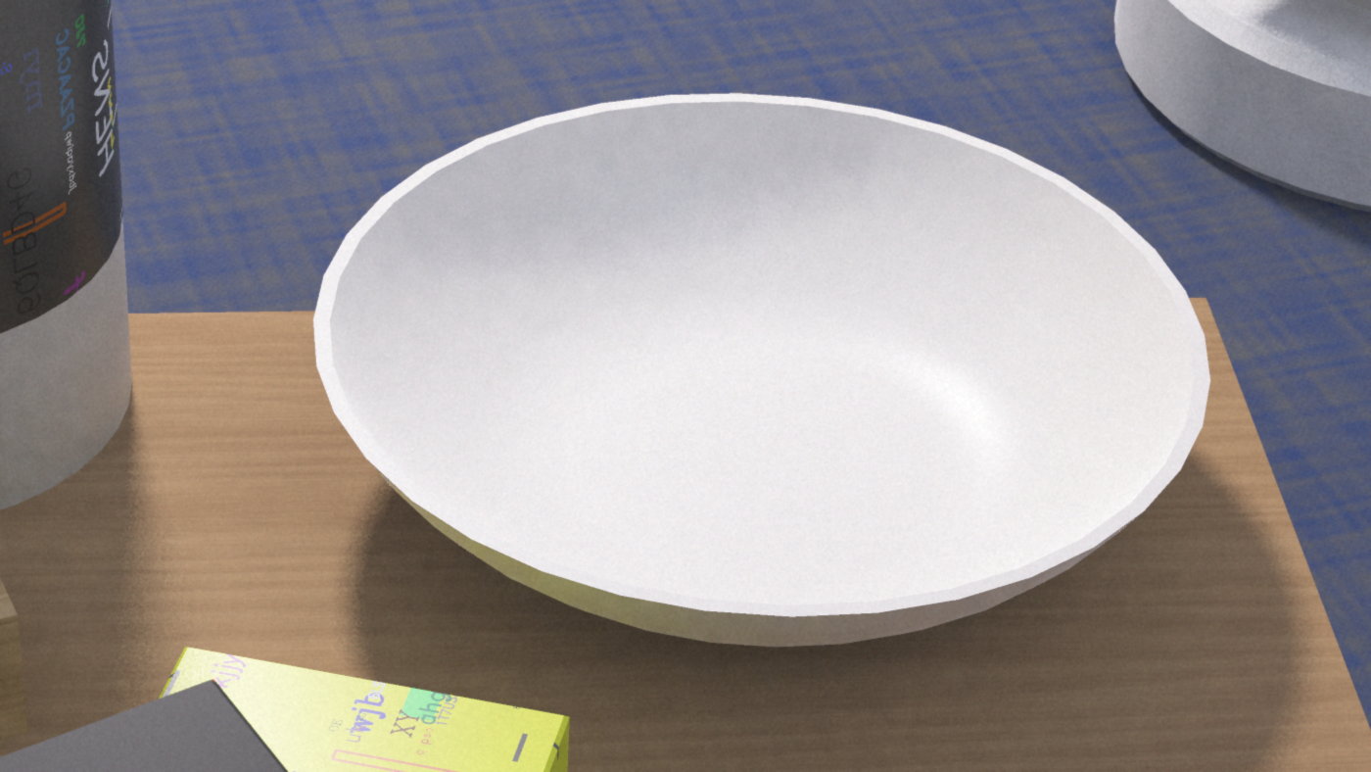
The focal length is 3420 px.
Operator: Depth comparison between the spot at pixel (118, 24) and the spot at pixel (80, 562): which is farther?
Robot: The spot at pixel (118, 24)
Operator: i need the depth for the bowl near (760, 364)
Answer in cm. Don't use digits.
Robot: Sixty-nine centimetres
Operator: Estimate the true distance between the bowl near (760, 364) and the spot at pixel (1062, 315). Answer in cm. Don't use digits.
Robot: Six centimetres
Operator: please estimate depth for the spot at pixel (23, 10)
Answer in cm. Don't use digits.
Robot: Fifty-nine centimetres
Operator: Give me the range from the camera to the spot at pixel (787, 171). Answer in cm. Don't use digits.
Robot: Seventy-one centimetres
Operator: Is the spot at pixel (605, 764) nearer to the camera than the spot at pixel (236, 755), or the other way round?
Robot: The spot at pixel (236, 755)
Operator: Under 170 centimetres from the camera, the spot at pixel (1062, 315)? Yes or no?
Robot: Yes
